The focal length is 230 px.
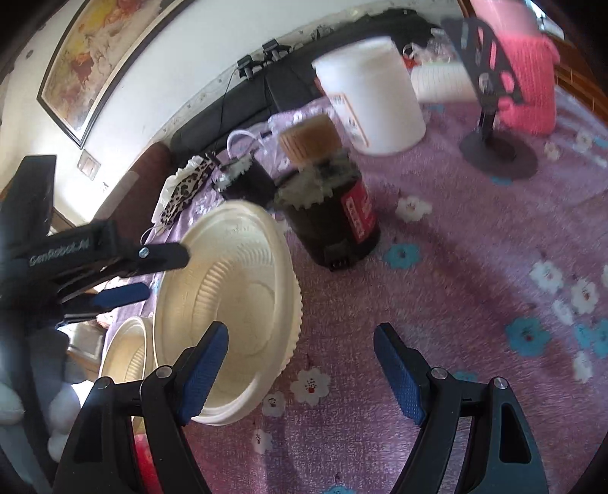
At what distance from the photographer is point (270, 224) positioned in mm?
113

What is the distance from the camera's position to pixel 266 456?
0.11m

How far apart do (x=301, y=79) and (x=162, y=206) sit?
0.93 metres

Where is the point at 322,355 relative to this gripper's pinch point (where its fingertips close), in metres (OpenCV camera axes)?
(0.012, 0.019, 0.000)

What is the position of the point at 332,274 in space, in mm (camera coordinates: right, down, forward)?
(22, 8, 156)

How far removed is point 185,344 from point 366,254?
0.512 ft

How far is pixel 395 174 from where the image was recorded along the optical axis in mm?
176

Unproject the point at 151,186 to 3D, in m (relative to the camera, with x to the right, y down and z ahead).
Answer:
(-0.983, -0.496, 1.250)

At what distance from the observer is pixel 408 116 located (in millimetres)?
161

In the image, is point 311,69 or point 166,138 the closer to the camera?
point 311,69

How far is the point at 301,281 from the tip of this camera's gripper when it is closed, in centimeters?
4.3

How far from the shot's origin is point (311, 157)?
116 millimetres

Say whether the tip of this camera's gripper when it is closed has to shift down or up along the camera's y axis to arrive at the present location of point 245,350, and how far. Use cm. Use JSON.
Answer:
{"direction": "down", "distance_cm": 2.9}

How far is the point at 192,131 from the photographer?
1.18m

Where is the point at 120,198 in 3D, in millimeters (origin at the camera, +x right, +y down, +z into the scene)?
(-1063, -375, 1038)

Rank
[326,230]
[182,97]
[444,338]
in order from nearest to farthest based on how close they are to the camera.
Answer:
[444,338]
[326,230]
[182,97]

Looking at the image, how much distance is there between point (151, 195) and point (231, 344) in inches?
58.88

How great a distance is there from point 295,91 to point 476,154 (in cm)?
110.7

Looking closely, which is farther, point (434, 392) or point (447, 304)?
point (447, 304)

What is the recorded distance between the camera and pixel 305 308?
5.98 inches

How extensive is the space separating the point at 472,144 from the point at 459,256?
125 millimetres

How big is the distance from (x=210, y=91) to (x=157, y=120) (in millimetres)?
494

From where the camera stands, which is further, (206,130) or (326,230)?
(206,130)

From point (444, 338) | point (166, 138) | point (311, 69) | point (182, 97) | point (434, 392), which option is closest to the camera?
point (434, 392)

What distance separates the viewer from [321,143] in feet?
0.36

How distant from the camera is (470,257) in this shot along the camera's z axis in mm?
109

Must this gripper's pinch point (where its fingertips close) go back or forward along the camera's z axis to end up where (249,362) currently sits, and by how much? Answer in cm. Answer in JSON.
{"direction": "forward", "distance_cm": 2.3}
